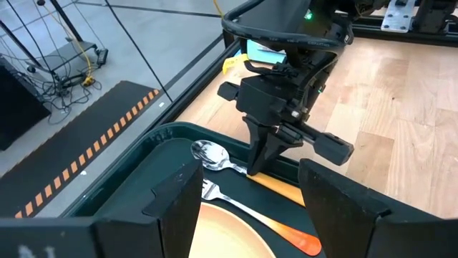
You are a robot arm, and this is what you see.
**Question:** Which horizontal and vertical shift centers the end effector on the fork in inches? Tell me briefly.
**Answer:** Shift 3.0 in to the right and 6.3 in down.

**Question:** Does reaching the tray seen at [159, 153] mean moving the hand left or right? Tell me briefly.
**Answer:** I'd say left.

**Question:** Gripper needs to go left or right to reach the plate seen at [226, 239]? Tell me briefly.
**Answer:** Left, I think.

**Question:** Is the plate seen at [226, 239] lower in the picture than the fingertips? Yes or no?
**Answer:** Yes.

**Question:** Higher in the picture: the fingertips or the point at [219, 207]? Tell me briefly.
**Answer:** In the picture, the fingertips appear higher than the point at [219, 207].

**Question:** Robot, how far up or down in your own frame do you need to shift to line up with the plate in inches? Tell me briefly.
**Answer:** A correction of 6.6 in down.

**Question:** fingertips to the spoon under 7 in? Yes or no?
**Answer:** No

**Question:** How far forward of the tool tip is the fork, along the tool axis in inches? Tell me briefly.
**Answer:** 4.6 in.

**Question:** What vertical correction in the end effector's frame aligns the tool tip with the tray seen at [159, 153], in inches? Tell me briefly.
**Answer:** You'd move 4.6 in down.

